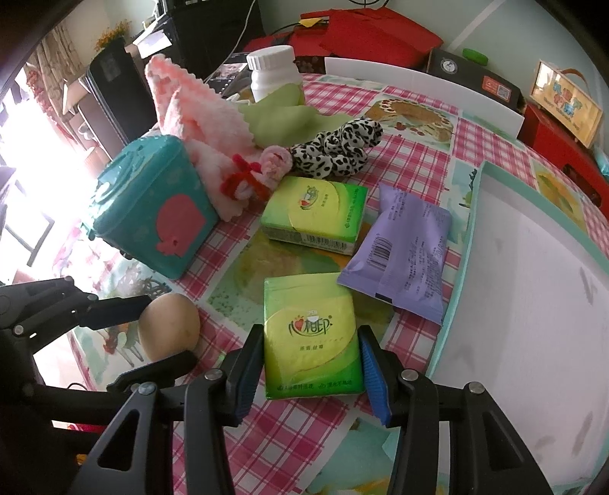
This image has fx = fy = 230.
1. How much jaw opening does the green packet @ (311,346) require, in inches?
Approximately 1.7 in.
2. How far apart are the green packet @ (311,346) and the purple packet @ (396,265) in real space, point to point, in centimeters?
Approximately 6.3 cm.
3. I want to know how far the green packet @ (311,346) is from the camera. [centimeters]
Approximately 10.4 cm.
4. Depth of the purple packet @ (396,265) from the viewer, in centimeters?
Approximately 12.3 cm.
